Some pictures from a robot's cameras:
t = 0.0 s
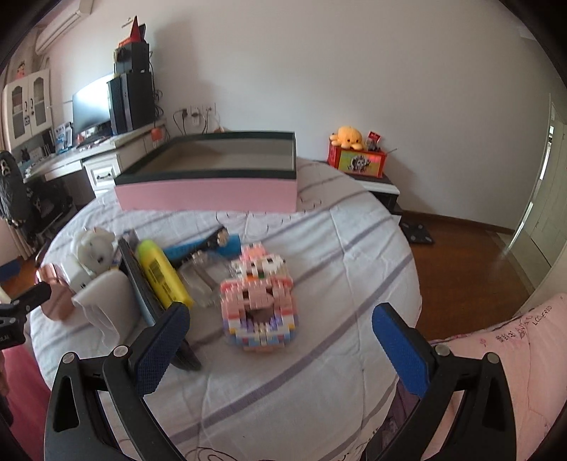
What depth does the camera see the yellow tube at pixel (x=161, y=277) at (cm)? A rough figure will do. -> about 16 cm
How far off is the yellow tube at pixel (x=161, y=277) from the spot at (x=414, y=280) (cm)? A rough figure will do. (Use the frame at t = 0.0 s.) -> about 24 cm
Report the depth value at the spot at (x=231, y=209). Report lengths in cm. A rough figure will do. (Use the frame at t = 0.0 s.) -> about 28 cm
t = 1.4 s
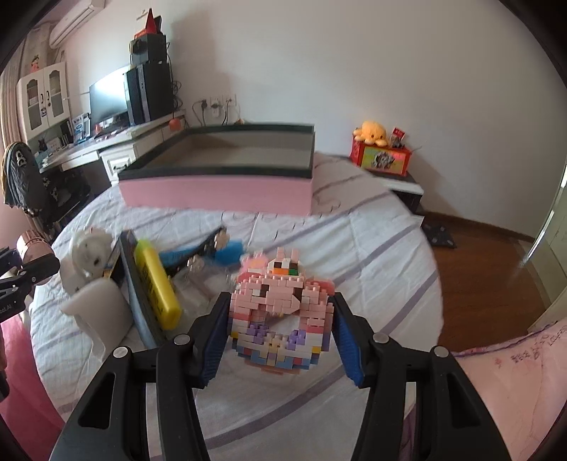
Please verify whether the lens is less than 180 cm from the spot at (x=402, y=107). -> yes
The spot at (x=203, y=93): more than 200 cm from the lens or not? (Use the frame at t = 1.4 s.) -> no
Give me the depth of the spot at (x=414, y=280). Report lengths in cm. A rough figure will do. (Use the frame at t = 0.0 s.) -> about 20 cm
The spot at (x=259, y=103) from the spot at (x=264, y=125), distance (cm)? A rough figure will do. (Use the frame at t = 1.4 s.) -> about 97 cm
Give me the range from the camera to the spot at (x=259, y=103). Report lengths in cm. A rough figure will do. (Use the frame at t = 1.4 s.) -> about 114 cm
